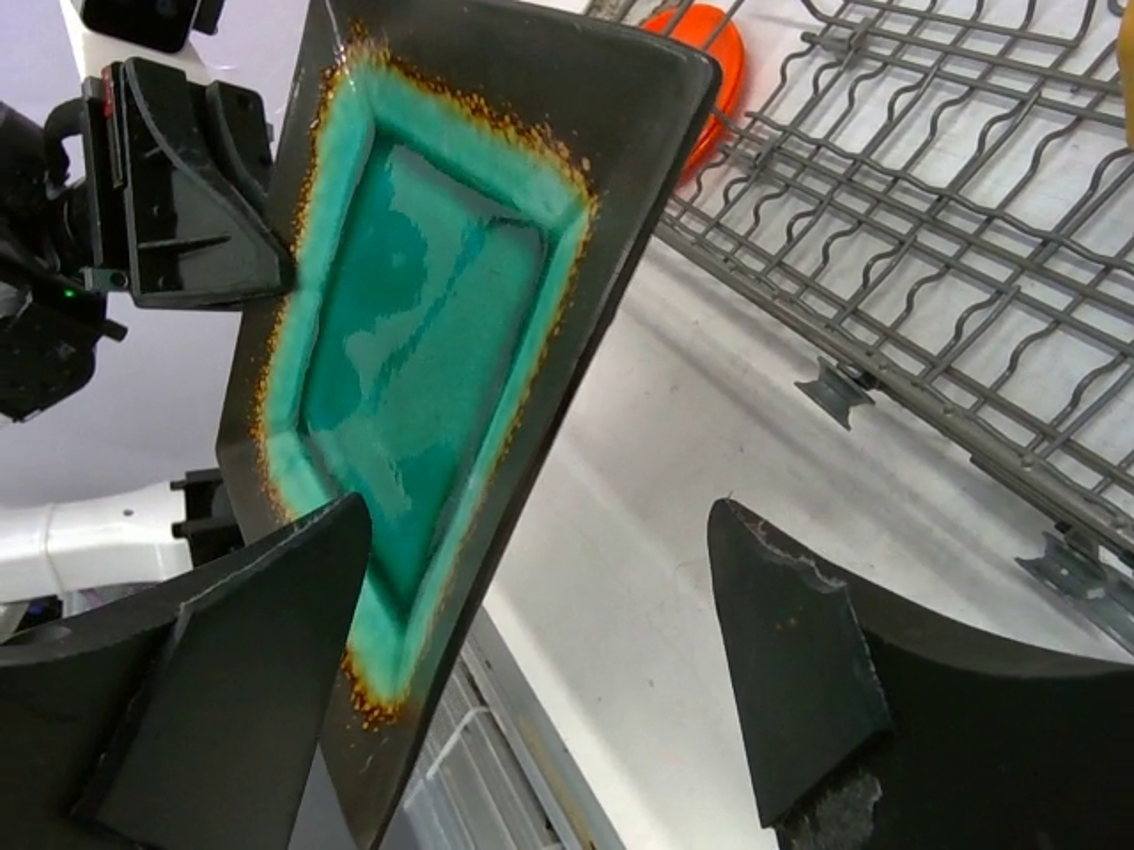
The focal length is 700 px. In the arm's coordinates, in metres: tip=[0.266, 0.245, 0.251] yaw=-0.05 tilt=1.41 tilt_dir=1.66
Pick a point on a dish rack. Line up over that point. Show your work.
Dish rack: at (918, 202)
Spot straight below the gripper: (538, 512)
Offset right in the image ≈ 0.061 m
Offset up in the image ≈ 0.220 m
Image right, in the arm's axes = (cos(yaw), sin(yaw)) = (cos(-0.05), sin(-0.05)) = (0.999, -0.050)
Image up, in the arm's axes = (-sin(yaw), cos(yaw)) = (0.050, 0.999)
Move = offset right × image right + offset up × image up = 0.061 × (0.999, -0.050) + 0.220 × (0.050, 0.999) = (0.072, 0.217) m
Target = tip + move = (0.266, 0.245) + (0.072, 0.217) = (0.338, 0.462) m
Distance to move = √(0.072² + 0.217²) = 0.229 m
Lined up before moving (within 0.02 m)? 0.229 ≥ 0.02, so no
